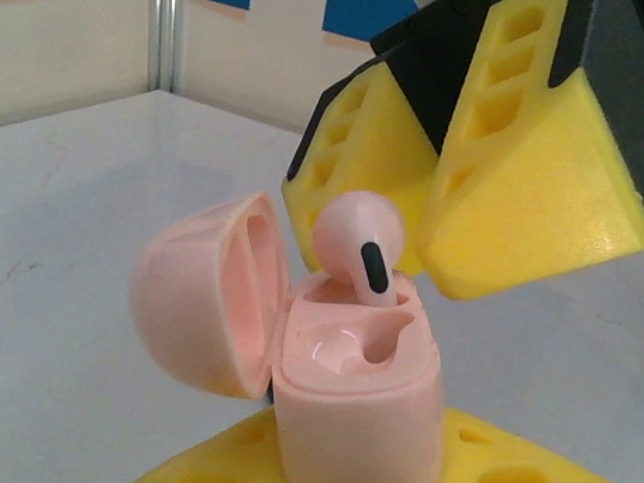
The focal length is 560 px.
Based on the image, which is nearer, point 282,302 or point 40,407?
point 282,302

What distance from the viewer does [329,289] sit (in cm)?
8.6

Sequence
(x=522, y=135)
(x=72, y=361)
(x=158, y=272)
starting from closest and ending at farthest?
1. (x=158, y=272)
2. (x=522, y=135)
3. (x=72, y=361)

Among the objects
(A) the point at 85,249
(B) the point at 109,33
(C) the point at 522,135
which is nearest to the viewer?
(C) the point at 522,135

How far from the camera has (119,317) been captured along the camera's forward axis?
0.365 meters

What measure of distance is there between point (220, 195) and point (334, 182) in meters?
0.427

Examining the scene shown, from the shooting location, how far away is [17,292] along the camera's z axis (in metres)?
0.370

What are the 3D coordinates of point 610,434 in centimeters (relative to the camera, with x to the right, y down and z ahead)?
(18.2, 12.2, 33.6)

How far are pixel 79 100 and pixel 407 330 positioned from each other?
74.3 cm

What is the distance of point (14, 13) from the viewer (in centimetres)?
60.4

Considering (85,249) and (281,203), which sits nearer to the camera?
(85,249)

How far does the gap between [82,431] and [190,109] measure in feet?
1.754

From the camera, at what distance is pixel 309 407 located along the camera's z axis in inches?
2.34

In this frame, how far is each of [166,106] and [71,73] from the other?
11.6cm

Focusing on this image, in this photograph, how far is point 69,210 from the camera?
0.471m

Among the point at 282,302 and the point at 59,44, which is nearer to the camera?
the point at 282,302

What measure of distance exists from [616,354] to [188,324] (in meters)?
0.431

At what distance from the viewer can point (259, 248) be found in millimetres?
87

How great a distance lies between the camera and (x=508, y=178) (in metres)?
0.087

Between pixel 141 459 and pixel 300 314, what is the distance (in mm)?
235

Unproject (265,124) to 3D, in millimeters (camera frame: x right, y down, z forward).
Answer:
(-74, -154, 738)

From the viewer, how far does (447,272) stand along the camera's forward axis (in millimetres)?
91

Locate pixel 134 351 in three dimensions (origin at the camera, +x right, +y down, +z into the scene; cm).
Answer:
(-11.2, 6.6, 34.0)
